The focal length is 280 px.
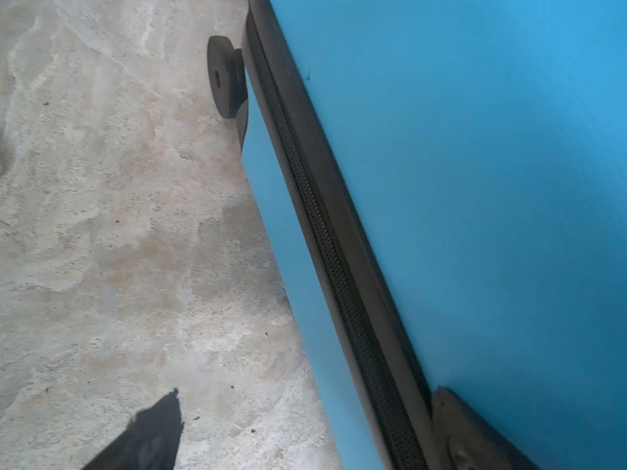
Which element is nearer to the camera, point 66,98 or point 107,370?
point 107,370

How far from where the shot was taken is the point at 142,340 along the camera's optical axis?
189 millimetres

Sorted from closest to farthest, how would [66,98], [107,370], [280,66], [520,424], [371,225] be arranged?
[520,424], [371,225], [280,66], [107,370], [66,98]

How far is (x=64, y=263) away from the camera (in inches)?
7.41

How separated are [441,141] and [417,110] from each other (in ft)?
0.039

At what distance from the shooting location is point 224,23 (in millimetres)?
305

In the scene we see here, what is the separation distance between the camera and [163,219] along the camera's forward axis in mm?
219

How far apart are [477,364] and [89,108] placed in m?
0.299

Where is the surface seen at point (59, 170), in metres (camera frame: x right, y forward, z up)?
(-0.186, 0.206, 0.044)

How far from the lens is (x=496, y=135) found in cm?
6.8

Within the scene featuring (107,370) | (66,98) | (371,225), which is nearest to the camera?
(371,225)

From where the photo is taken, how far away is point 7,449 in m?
0.150

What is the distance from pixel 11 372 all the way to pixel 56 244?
76 millimetres

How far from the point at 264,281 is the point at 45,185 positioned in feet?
0.553

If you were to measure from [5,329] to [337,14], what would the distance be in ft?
0.793

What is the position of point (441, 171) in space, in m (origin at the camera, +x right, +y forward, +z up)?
(0.035, 0.079, 0.016)

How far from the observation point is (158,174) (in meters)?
0.229

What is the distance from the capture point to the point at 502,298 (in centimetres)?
7.0

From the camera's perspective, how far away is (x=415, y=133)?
8.3cm

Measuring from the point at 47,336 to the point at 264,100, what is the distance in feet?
0.623

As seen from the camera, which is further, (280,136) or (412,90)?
(280,136)

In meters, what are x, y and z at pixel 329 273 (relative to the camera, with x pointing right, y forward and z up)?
(0.006, 0.114, -0.015)

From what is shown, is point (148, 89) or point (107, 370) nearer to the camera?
point (107, 370)
